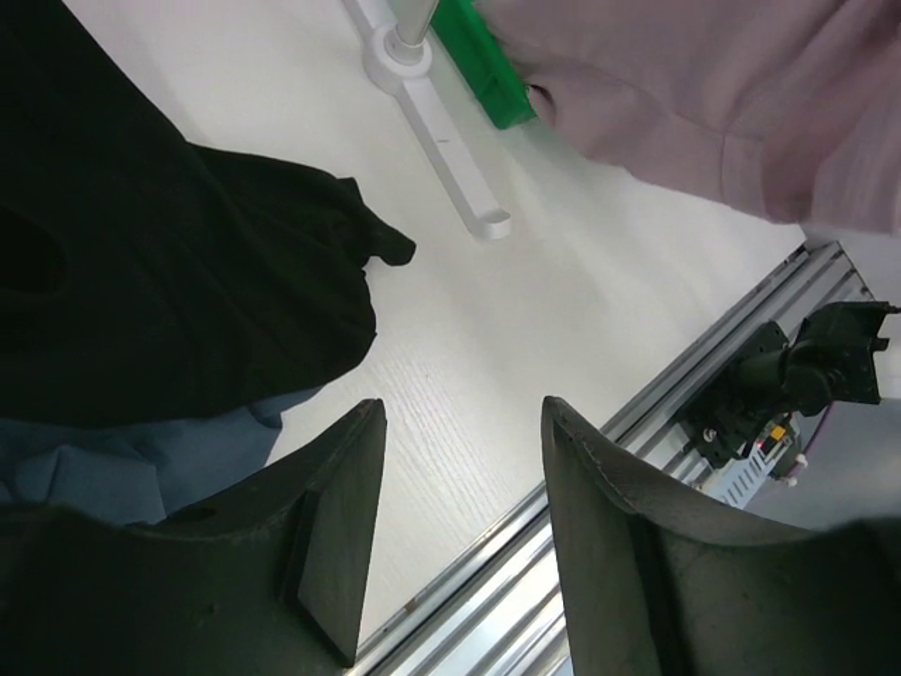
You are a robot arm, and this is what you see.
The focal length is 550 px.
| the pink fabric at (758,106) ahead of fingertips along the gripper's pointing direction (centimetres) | 27.4 |
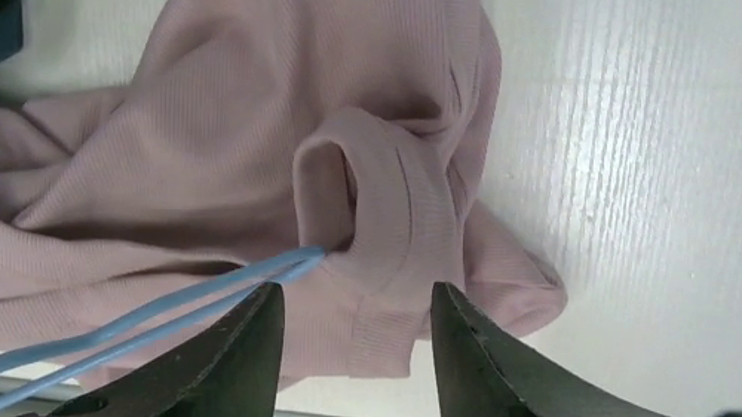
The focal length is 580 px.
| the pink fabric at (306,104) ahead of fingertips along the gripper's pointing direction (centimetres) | 8.1 |
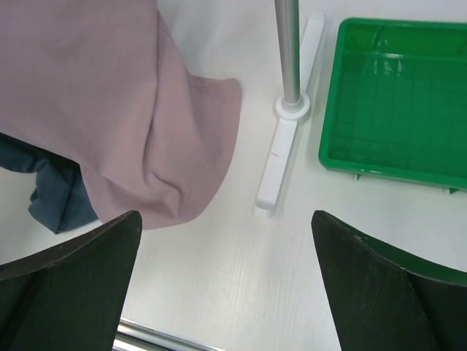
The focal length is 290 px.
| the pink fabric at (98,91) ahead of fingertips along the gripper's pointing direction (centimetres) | 28.0 |
